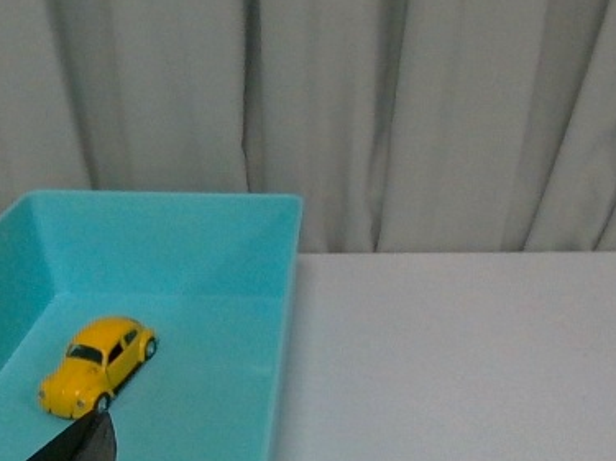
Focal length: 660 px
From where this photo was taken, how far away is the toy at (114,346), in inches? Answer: 18.1 inches
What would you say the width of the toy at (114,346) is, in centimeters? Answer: 4.6 centimeters
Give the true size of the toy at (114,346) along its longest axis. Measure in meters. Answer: 0.086 meters
